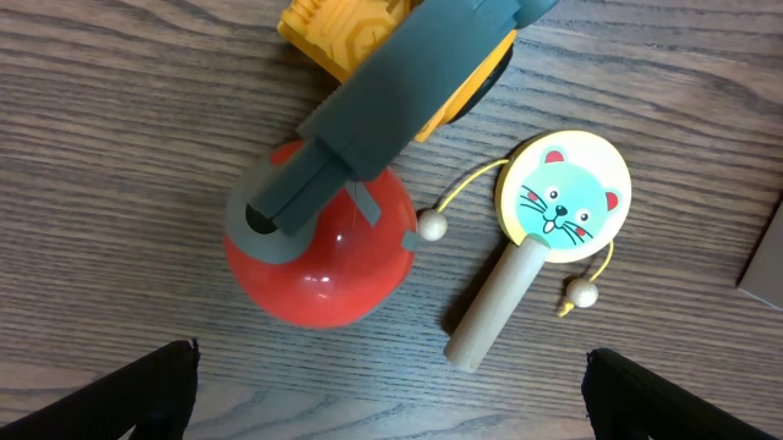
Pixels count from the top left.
With 30 millimetres more along my pointing direction, would I still be short of the rattle at 564,182? Yes
my fingertips and the red ball at 319,291: how far apart? Around 25 millimetres to the red ball at 319,291.
sideways move needed to align with the rattle at 564,182? Roughly 63 millimetres right for the rattle at 564,182.
What is the up/down distance the TCP must travel in the tool frame to align with the rattle at 564,182? That's 21 millimetres up, gripper frame.
